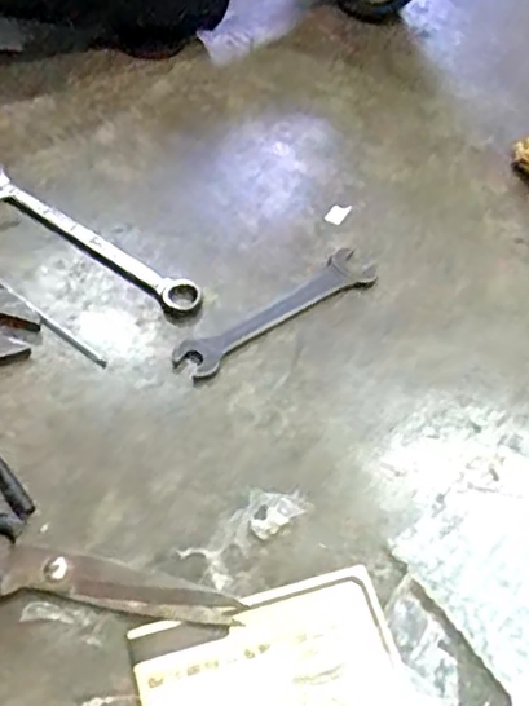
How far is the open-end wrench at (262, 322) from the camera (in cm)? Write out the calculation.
Opposite edges: (174, 368), (359, 263)
Physical span parallel to the image plane: about 14.1 cm
Span in pixels = sqrt((359 - 174)^2 + (368 - 263)^2) = 213 px
Focal length: about 810 px
Distance = focal length * physical span / span in pixels = 810 * 14.1 / 213 = 53.6 cm
